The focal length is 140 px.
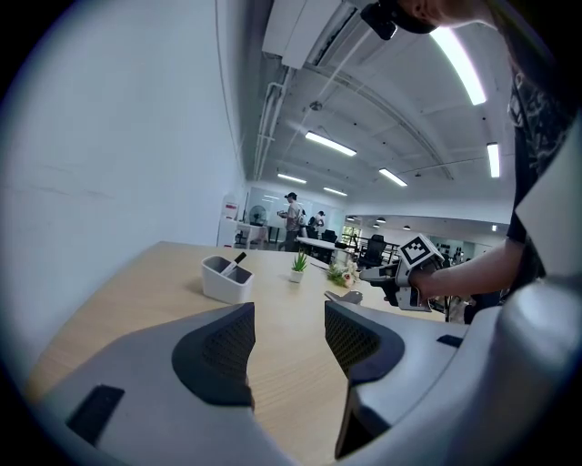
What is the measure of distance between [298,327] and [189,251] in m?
0.61

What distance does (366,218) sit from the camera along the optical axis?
198.76 inches

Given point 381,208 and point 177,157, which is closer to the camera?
point 177,157

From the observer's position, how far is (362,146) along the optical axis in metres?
3.38

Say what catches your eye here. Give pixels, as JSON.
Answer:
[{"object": "clip", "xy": [346, 295]}]

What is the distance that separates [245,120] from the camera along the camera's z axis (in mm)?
2398

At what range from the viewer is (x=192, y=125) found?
2.309 ft

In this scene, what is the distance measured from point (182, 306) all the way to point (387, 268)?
490 mm

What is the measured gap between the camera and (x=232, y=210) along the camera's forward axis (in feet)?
8.01

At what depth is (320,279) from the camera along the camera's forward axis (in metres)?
0.60

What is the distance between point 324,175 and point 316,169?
0.44m

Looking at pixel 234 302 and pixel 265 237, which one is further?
pixel 265 237

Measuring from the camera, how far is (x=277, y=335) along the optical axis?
23.9 centimetres

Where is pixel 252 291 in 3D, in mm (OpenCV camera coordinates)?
(-116, 172, 391)

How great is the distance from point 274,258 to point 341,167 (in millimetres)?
5336

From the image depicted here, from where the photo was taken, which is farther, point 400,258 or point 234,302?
point 234,302

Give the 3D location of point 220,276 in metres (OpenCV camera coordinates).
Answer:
(-0.165, 0.098, 0.296)

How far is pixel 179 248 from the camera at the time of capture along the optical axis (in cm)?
58.9
